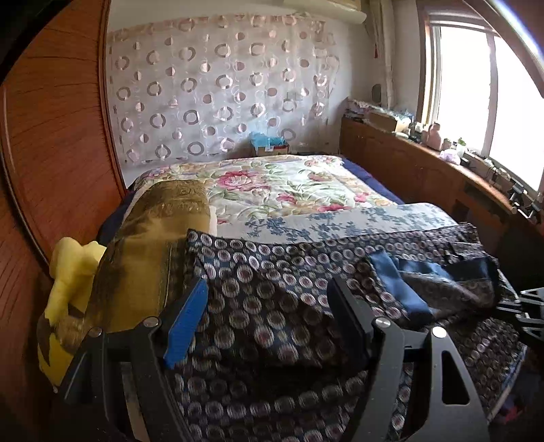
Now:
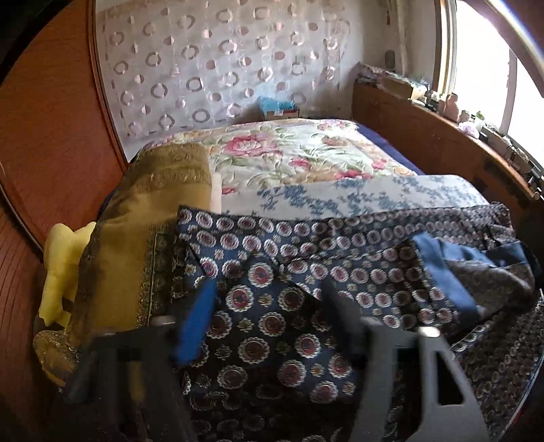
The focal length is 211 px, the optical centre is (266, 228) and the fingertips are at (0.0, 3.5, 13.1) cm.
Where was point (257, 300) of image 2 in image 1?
[242, 289]
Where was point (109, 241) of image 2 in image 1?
[132, 251]
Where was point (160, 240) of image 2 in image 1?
[174, 251]
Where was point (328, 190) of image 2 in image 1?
[303, 221]
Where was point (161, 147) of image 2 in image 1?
[168, 181]
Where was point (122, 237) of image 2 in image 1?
[143, 248]
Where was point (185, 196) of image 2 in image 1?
[189, 222]
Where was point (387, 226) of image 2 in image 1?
[348, 248]
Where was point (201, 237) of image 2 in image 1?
[204, 251]
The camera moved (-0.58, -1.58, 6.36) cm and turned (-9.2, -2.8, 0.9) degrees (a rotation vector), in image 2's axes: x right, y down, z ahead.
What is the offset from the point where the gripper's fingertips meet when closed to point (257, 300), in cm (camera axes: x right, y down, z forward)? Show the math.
Match in image 1: (242, 289)
Lens distortion: small
Corrected for the turn = (242, 289) rotated by (9.2, 2.8, -0.9) degrees = (254, 254)
Parallax in y = 254 - 300 = -46 px
Pixels from centre = 254 - 228 = 26 px
Depth = (focal length * move down - pixels from centre * move ahead) / parallax = (211 * (-1.58) - 26 * 6.36) / (-46) = (-333.38 - 165.36) / (-46) = -498.74 / (-46) = 10.8 cm
Right of the camera = (x - centre x) * depth / focal length = (257 - 266) * 10.8 / 211 = -0.5 cm
Down from the camera = (y - centre y) * depth / focal length = (300 - 228) * 10.8 / 211 = 3.7 cm
From the fingertips = (right, down, depth) - fingertips = (-0.5, 3.7, 10.8) - (0.0, 3.5, 13.1) = (-0.5, 0.2, -2.3) cm
If I closed now, would that point be between the fingertips? yes
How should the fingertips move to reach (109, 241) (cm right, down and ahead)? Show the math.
Match in image 1: (132, 251)
Lens distortion: too large to triangulate
Estimated depth: about 13.9 cm
Right of the camera: about -12.9 cm
Down from the camera: about 1.1 cm
From the fingertips = (right, down, depth) - fingertips = (-12.9, 1.1, 13.9) - (0.0, 3.5, 13.1) = (-12.9, -2.4, 0.8) cm
If I closed now, would that point be between the fingertips? no
